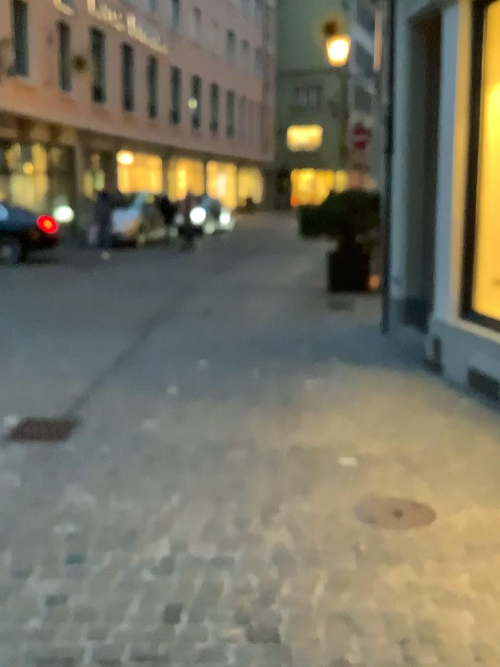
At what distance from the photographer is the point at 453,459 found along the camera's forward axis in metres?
4.16

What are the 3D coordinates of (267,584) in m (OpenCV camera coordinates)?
(0.06, 0.85, 2.83)

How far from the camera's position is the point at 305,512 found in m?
3.48

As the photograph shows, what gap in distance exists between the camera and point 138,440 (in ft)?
15.1

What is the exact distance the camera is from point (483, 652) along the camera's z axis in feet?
7.89

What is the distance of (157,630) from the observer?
2.54m

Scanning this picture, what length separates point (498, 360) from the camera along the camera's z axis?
5.07 m

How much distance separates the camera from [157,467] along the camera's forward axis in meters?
4.13

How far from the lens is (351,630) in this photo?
8.32ft

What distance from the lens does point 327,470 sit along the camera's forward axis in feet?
13.2
